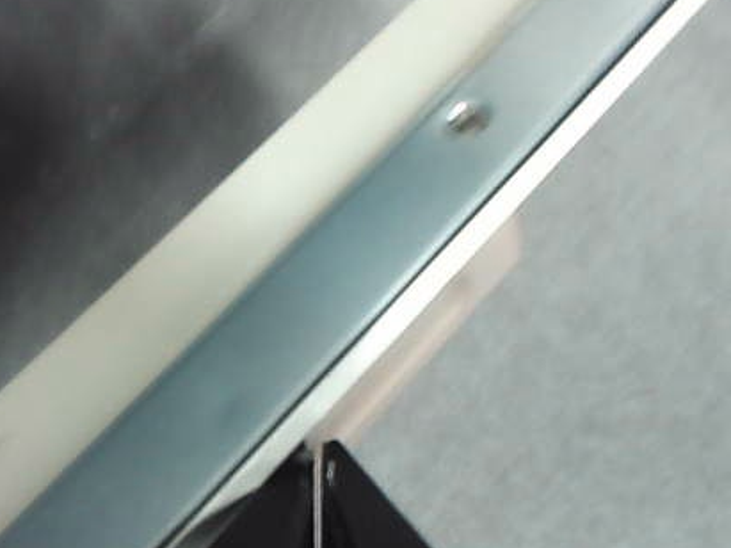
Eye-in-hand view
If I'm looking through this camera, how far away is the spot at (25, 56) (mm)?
Approximately 213 mm.
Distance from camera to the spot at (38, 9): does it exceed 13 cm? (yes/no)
yes
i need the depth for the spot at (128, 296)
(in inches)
5.4 in from the camera.
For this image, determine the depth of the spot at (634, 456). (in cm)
Roughly 28.4 cm.
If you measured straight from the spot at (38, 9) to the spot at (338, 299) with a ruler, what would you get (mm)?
The distance is about 156 mm.
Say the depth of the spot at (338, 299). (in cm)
Its depth is about 12.2 cm.
